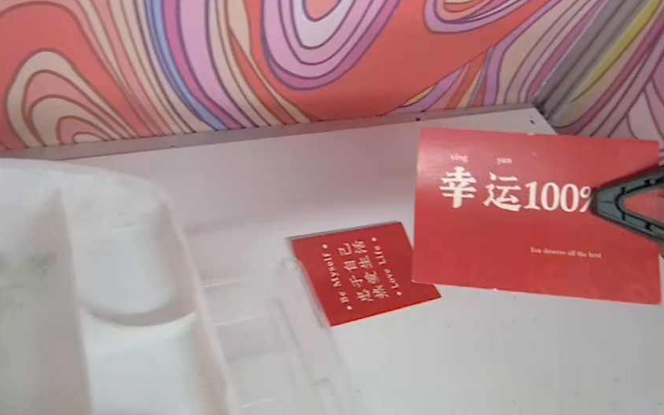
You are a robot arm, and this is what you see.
How far is point 110,359 from me, looking through this camera?
9.0 inches

How much more distant from the viewpoint is point 439,333 than point 477,200?
8.4 inches

Estimate the real-world distance between point 439,333 and point 13,201.
17.5 inches

Please give distance of point 68,150 from point 477,200.
17.1 inches

Work out how far point 68,150 is from the camera's viewpoint.
21.8 inches

Nearer to camera: point 410,379, or point 13,201?
Point 13,201

Find the real distance, not the image one, between point 5,228 and point 110,359.
2.9 inches

Less than 4 inches from the camera: is that where point 5,228 is?
No

